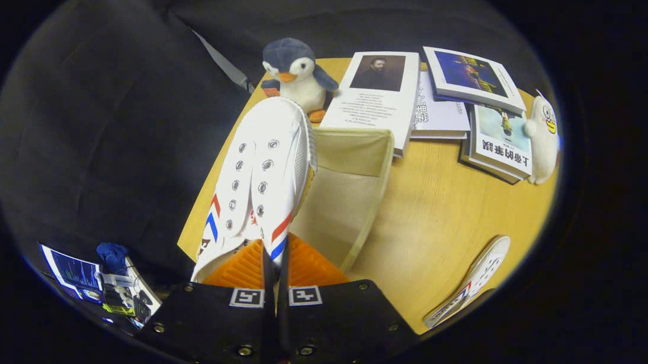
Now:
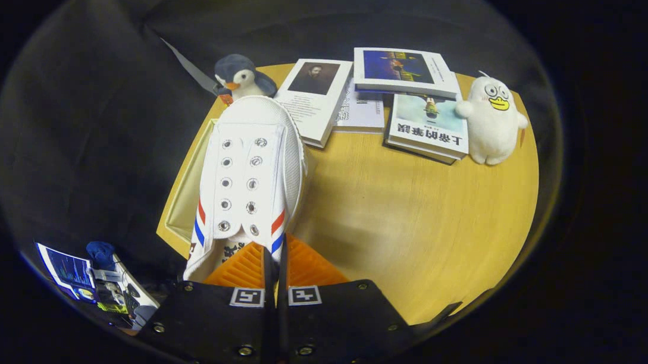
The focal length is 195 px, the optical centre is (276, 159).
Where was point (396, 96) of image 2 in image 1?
[476, 107]
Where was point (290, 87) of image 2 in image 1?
[353, 84]
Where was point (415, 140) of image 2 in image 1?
[494, 159]
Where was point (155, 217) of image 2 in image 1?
[178, 221]
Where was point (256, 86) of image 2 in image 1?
[314, 80]
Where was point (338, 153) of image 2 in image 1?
[413, 166]
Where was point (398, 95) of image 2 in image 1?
[478, 106]
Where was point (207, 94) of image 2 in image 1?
[239, 89]
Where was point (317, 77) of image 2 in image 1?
[382, 71]
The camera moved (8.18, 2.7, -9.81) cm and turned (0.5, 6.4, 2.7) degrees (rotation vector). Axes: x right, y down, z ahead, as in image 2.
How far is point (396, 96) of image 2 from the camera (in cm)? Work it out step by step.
Match in image 1: (476, 107)
Lens distortion: too large to triangulate
Depth by eye ≈ 34.1 cm
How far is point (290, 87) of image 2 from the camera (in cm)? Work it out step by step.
Match in image 1: (353, 84)
Lens distortion: too large to triangulate
Depth by eye ≈ 48.9 cm
